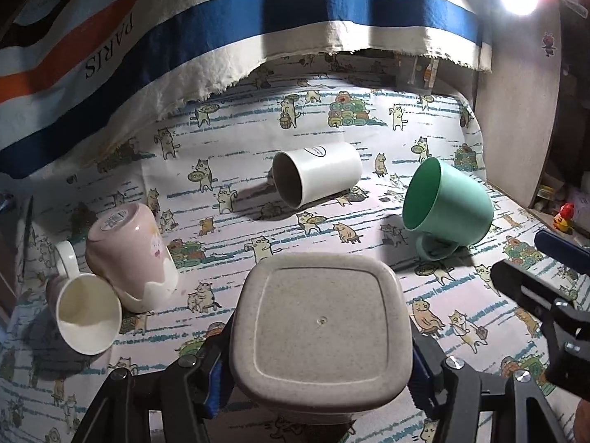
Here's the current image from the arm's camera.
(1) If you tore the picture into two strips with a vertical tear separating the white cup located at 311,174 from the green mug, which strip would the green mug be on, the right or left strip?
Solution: Right
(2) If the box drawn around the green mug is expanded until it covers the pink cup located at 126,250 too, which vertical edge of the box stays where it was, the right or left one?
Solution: Right
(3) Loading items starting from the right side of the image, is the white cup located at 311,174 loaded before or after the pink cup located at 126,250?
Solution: Before
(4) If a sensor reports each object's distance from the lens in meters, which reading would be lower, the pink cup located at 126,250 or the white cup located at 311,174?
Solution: The pink cup
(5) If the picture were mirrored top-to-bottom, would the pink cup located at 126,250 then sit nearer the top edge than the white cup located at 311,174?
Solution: Yes
